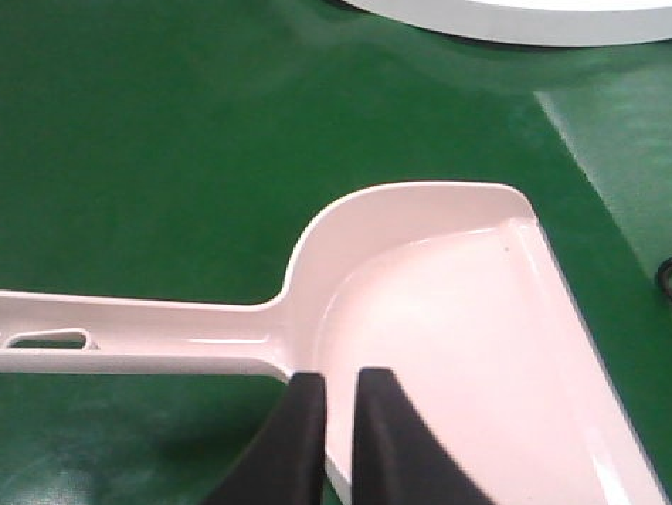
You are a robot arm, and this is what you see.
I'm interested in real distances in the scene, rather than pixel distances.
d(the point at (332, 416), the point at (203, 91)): 272 millimeters.
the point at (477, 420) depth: 339 millimeters.
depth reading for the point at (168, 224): 418 millimeters.
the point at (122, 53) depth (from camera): 532 millimeters.
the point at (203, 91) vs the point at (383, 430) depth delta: 402 millimeters.
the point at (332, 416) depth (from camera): 338 millimeters.
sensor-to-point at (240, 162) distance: 456 millimeters.
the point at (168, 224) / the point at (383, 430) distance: 337 millimeters.
